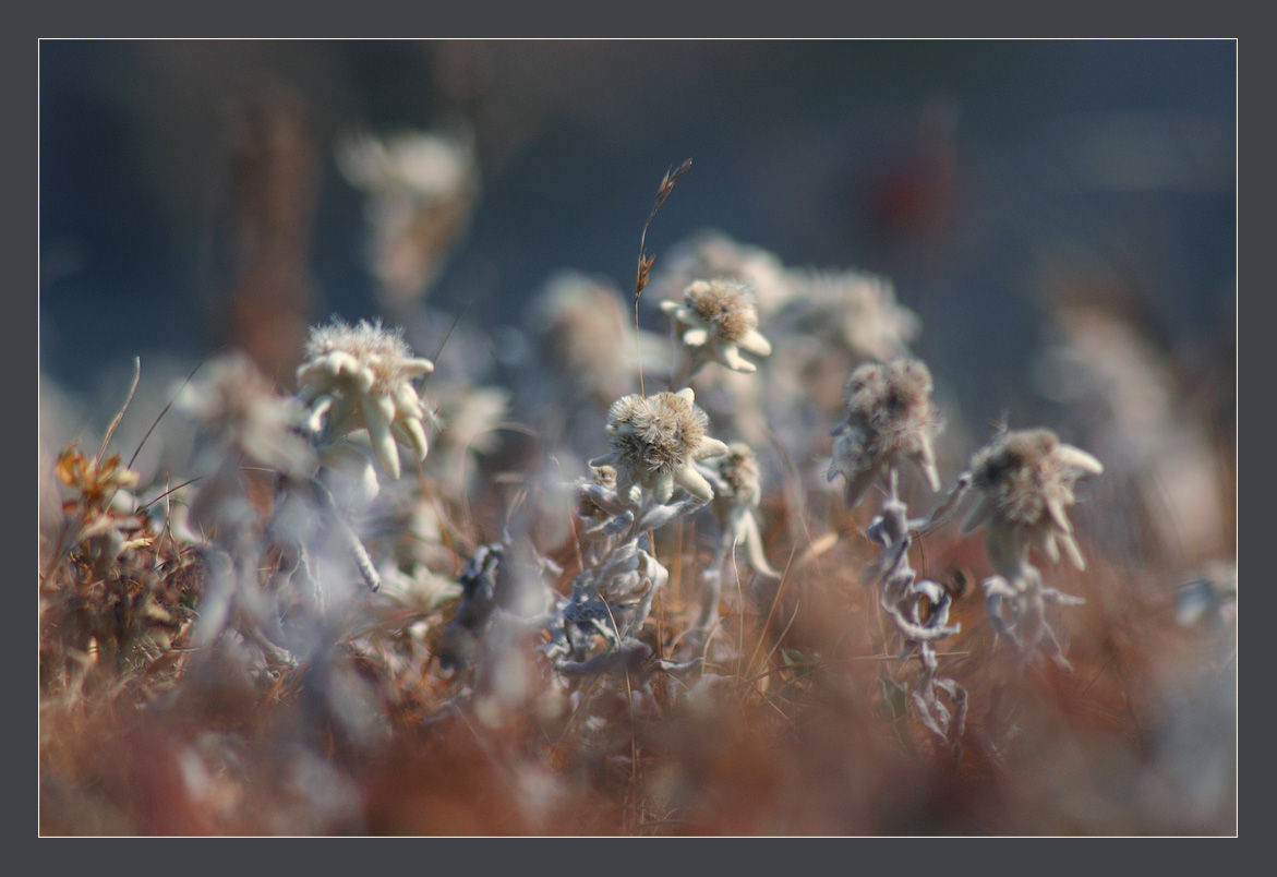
Question: Can you estimate how long the out-of-focus white flower seen at [412, 203] is? Measure in millimetres. Use a full sentence.
Answer: Taking its longest dimension, the out-of-focus white flower seen at [412, 203] measures about 52 millimeters.

Question: How far are the clump of white flowers seen at [365, 389] and the out-of-focus white flower seen at [412, 203] from each other? Measure in millimetres. Use a full sentence.
Answer: A string stretched from the clump of white flowers seen at [365, 389] to the out-of-focus white flower seen at [412, 203] would measure 155 millimeters.

Question: 64 millimeters of clearance, enough for the out-of-focus white flower seen at [412, 203]? (yes/no)
Answer: yes

